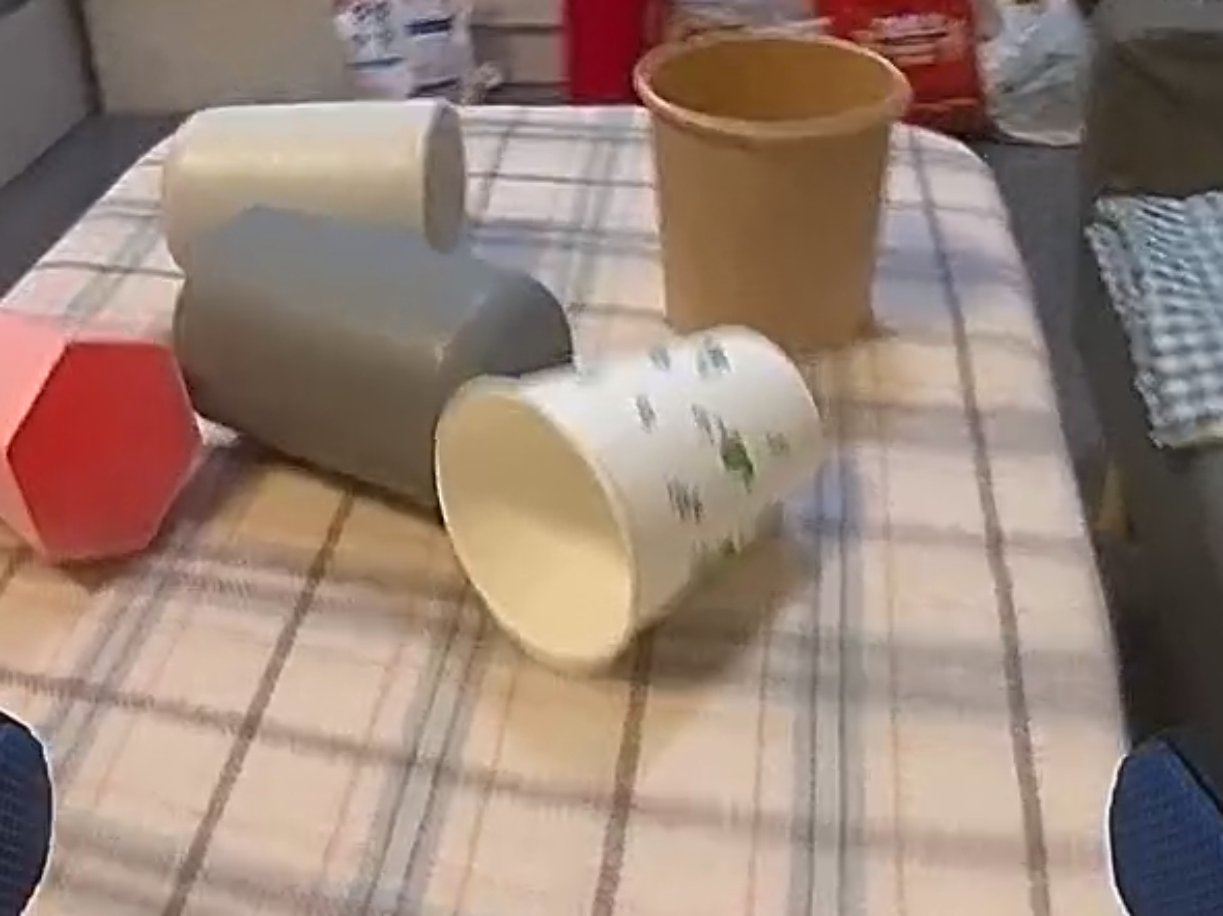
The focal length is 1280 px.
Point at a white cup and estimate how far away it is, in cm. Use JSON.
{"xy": [591, 494], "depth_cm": 29.2}
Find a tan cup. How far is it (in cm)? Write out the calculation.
Location: (776, 231)
Edges: (656, 168), (880, 207)
Size in pixels = √((880 - 656)² + (207 - 168)²) = 227 px
Physical size ≈ 7.3 cm
Distance = focal length × physical size / size in pixels = 1280 × 7.3 / 227 = 41.2 cm
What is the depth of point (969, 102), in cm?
179.6
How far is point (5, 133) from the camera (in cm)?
182.1
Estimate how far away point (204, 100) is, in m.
2.033
